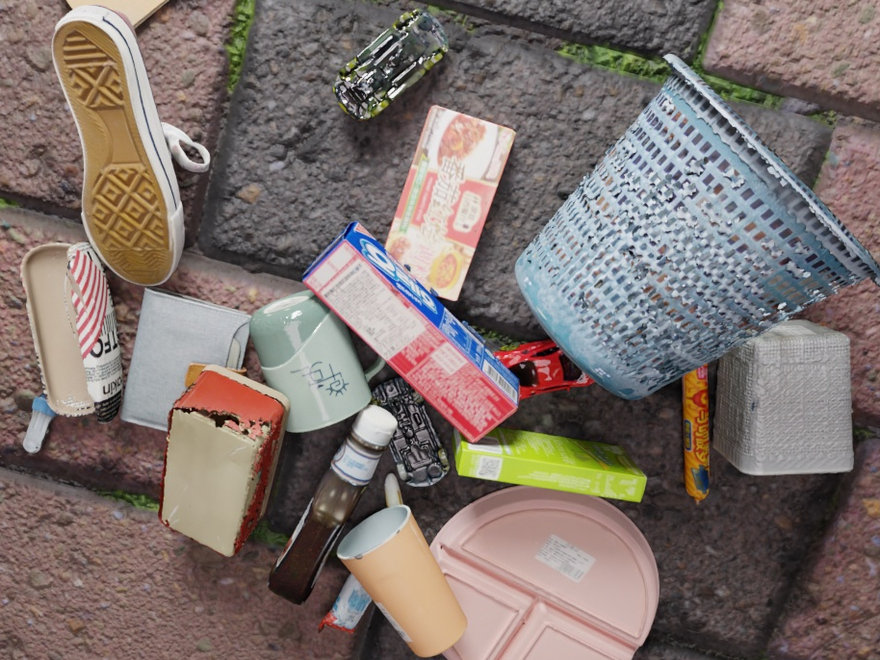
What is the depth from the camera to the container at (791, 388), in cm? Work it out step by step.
Edge pixels: (784, 321), (784, 475)
Real span across the view ≈ 13.1 cm
Apparent span = 475 - 321 = 154 px
Focal length ≈ 880 px
Depth = focal length · real span / apparent span = 880 · 13.1 / 154 = 74.9 cm
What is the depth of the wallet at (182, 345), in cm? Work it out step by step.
Edge pixels: (193, 298), (163, 430)
Real span across the view ≈ 12.5 cm
Apparent span = √((193 - 163)² + (430 - 298)²) = 135 px
Depth = focal length · real span / apparent span = 880 · 12.5 / 135 = 81.5 cm
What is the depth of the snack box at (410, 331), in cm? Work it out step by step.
Edge pixels: (326, 249), (505, 419)
Real span across the view ≈ 21.0 cm
Apparent span = √((505 - 326)² + (419 - 249)²) = 247 px
Depth = focal length · real span / apparent span = 880 · 21.0 / 247 = 74.8 cm
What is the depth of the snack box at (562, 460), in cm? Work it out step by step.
Edge pixels: (454, 449), (647, 477)
Real span across the view ≈ 17.2 cm
Apparent span = √((647 - 454)² + (477 - 449)²) = 195 px
Depth = focal length · real span / apparent span = 880 · 17.2 / 195 = 77.6 cm
